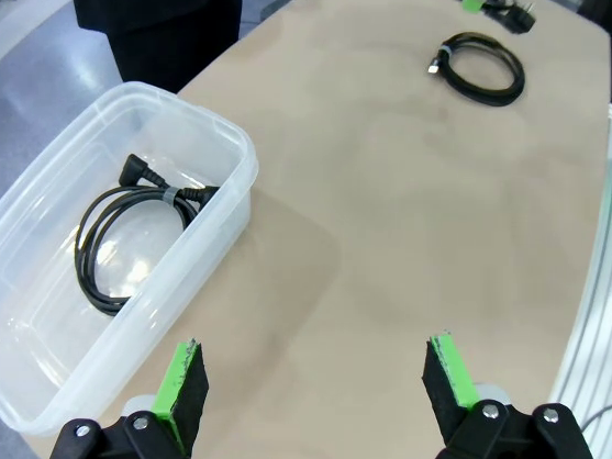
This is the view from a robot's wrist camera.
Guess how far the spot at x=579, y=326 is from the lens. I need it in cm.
From the lens, the spot at x=579, y=326 is about 50.2 cm away.
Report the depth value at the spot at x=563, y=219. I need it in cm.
The camera is separated from the spot at x=563, y=219 by 42.6 cm.
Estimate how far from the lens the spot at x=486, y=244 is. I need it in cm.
The z-distance from the camera to the spot at x=486, y=244 is 41.3 cm.
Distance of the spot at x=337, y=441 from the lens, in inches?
The camera is separated from the spot at x=337, y=441 by 12.8 in.
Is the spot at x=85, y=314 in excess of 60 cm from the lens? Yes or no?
No.
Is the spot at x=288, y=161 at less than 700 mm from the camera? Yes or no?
Yes.
